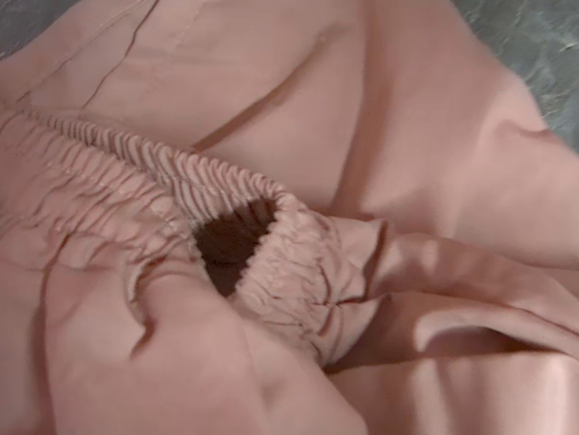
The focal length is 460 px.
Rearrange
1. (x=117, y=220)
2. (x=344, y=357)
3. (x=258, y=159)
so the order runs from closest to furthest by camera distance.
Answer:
(x=117, y=220)
(x=344, y=357)
(x=258, y=159)

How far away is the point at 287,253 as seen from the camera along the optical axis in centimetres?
13.4

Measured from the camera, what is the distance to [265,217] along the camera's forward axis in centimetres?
14.4

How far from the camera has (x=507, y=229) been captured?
0.585 feet

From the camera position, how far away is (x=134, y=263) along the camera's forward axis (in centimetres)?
11.2

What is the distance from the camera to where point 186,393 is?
0.093 m

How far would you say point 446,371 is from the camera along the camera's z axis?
12.7cm

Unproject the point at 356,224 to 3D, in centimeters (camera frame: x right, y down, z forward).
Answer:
(2.3, 0.2, 16.1)

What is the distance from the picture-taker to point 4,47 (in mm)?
218

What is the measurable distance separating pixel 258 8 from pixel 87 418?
0.593ft

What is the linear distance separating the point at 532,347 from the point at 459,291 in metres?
0.024

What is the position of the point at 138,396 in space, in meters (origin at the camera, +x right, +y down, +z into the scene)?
(-0.030, 0.033, 0.093)

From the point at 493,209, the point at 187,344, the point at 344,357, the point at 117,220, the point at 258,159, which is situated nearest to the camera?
the point at 187,344

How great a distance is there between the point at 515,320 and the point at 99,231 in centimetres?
11.1

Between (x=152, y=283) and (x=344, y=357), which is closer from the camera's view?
(x=152, y=283)

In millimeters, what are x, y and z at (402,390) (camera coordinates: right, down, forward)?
(32, 45, 131)

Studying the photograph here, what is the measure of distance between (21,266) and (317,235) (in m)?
0.079

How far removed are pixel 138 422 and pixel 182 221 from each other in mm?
55

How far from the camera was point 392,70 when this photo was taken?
193mm

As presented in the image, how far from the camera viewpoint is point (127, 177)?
0.131 m

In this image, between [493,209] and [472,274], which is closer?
[472,274]

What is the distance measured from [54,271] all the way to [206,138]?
10.6cm

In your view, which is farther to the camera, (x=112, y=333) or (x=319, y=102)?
(x=319, y=102)
